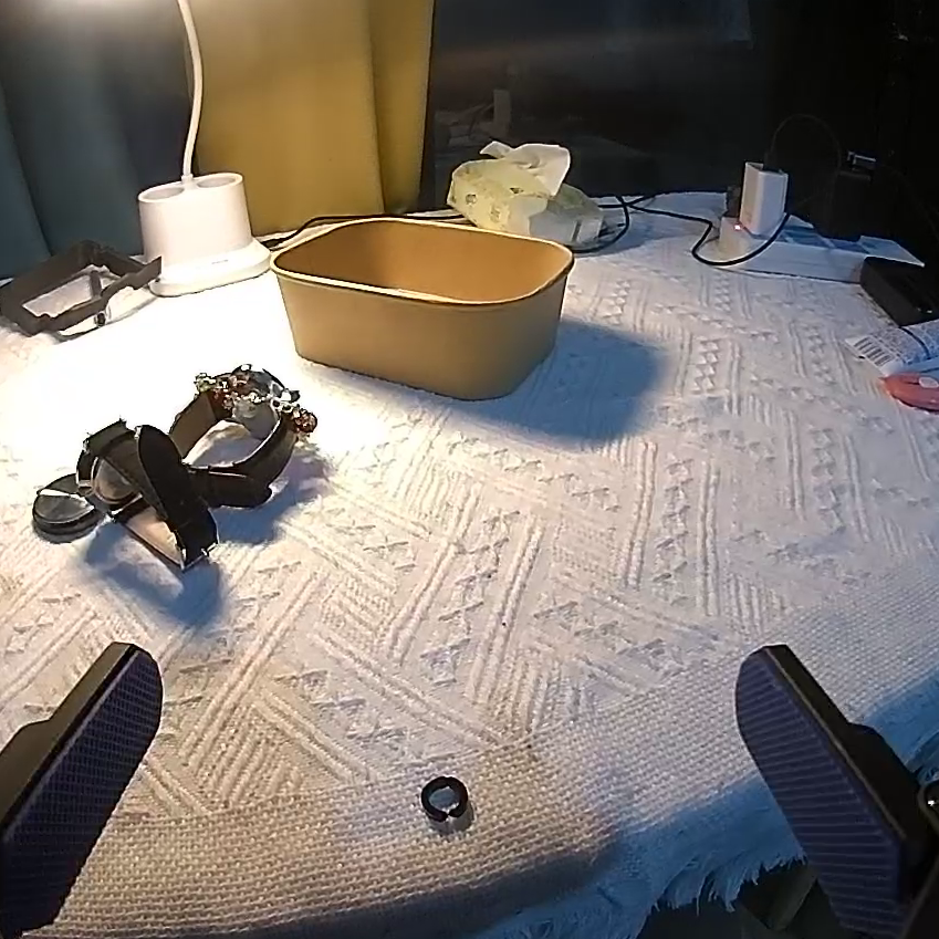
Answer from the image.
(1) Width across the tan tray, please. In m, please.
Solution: Around 0.154 metres across.
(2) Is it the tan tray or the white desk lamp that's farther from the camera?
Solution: The white desk lamp sits farther back.
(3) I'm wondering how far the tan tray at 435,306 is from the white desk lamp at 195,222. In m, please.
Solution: I'd say 0.296 metres.
